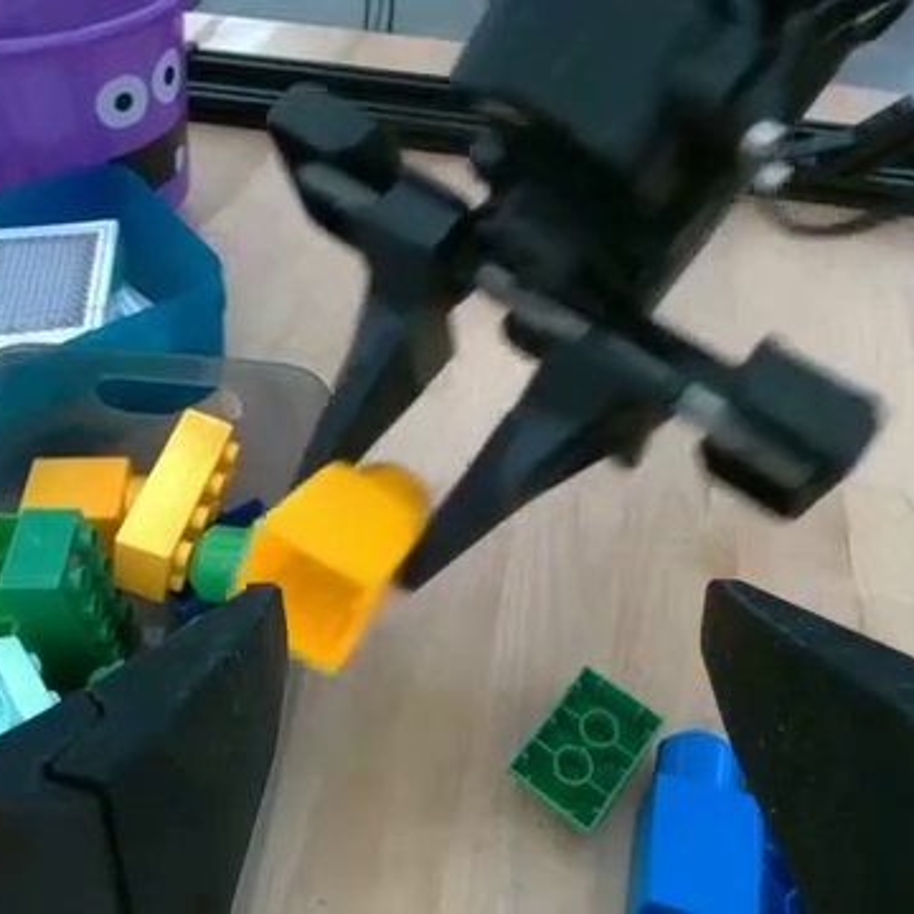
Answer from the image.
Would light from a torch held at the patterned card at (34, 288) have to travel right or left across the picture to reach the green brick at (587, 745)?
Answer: right
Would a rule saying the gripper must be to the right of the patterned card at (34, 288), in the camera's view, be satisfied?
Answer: yes
